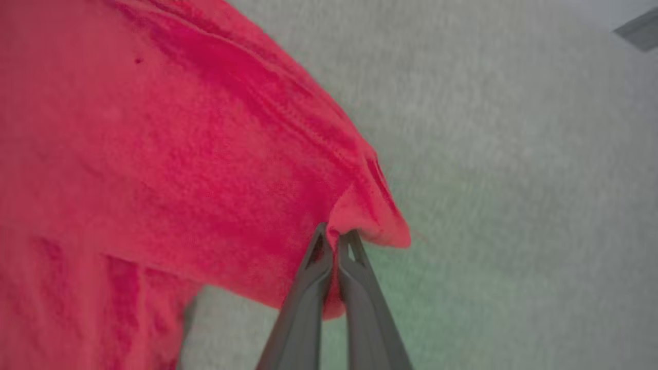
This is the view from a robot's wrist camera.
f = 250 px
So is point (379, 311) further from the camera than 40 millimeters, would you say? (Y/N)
Y
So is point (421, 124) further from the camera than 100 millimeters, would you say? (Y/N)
Y
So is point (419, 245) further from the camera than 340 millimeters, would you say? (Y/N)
N
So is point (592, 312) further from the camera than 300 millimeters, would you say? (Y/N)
N
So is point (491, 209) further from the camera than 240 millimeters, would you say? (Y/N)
N
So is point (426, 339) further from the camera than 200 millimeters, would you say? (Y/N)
N
